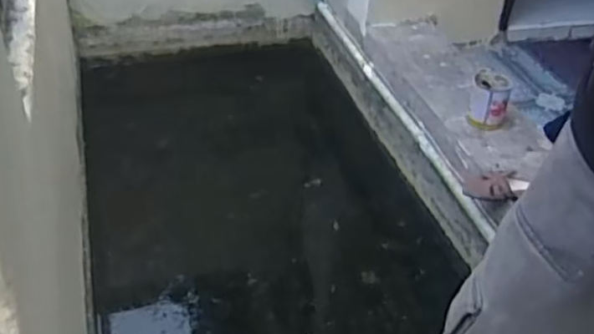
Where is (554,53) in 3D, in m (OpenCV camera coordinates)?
(1.030, -0.458, 2.545)

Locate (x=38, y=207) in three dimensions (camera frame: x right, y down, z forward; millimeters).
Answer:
(-665, 104, 1687)

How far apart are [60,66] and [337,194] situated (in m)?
1.033

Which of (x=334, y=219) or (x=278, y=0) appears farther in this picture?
(x=278, y=0)

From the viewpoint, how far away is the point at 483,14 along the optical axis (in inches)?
96.62

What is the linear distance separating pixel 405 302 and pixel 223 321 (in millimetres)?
488

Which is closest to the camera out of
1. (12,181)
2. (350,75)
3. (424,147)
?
(12,181)

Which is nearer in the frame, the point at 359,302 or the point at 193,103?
the point at 359,302

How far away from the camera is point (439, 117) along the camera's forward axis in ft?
5.987

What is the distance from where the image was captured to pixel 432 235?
1.957 metres

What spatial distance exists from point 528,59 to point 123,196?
1570 mm

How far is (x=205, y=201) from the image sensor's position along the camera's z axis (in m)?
2.069

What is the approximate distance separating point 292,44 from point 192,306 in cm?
151.6

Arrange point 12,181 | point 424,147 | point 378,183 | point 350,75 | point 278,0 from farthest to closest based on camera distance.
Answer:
point 278,0 → point 350,75 → point 378,183 → point 424,147 → point 12,181

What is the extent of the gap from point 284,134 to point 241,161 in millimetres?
233

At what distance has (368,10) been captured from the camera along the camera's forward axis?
7.277 feet

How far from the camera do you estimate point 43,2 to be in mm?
2305

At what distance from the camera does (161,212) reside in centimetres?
200.4

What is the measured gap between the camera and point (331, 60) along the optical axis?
8.778 feet

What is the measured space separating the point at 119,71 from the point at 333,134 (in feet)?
2.941

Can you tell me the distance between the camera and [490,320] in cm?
64.1

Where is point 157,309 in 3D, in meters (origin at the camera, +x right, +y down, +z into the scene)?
(-0.352, 0.361, 1.650)

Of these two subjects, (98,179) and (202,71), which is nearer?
(98,179)
